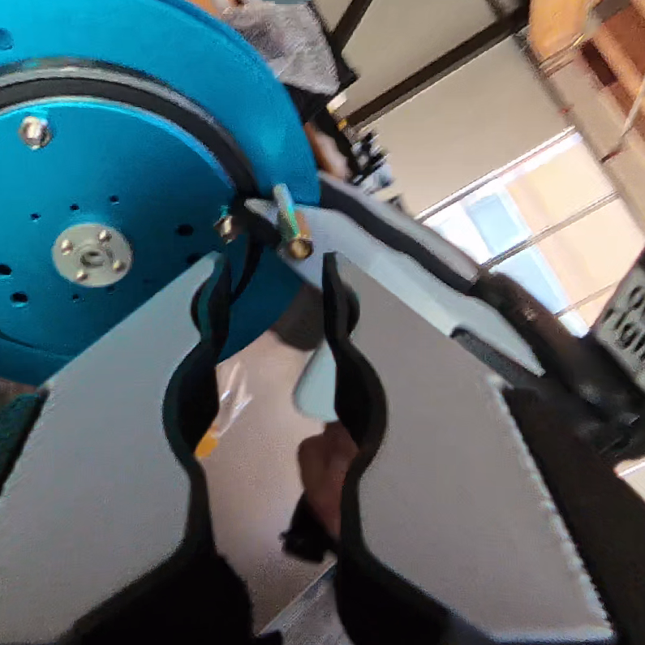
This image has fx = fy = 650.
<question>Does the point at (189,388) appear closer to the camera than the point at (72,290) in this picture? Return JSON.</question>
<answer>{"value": true}</answer>
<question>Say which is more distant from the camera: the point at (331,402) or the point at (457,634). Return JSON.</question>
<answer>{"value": "point at (331,402)"}</answer>
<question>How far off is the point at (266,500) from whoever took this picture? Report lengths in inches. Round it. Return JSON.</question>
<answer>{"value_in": 14}</answer>
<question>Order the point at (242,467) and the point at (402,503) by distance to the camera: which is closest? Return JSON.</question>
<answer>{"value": "point at (402,503)"}</answer>
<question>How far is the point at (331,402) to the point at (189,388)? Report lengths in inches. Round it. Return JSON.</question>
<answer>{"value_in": 4}</answer>
